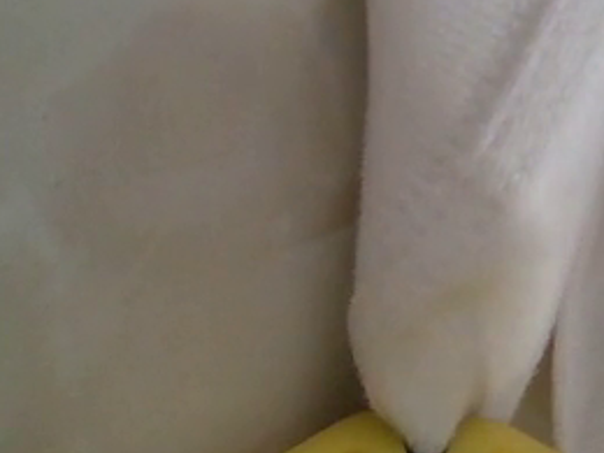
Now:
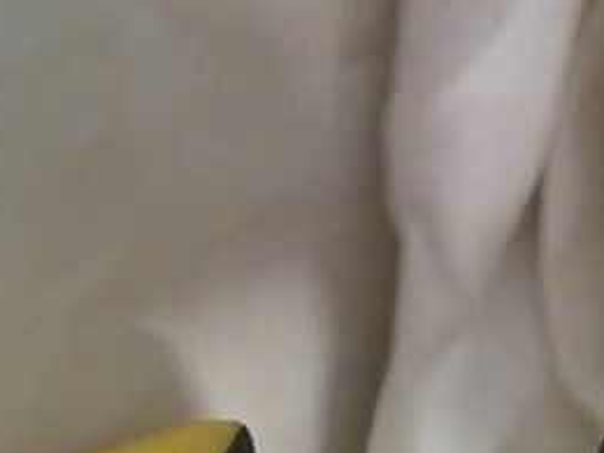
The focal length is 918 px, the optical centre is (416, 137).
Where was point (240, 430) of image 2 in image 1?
on the gripper
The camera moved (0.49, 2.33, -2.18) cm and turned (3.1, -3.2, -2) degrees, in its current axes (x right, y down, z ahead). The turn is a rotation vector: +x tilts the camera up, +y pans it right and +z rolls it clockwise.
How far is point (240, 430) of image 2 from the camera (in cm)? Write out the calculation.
In image 1: it moves with the camera, so can't triangulate
Estimated depth: about 8.9 cm
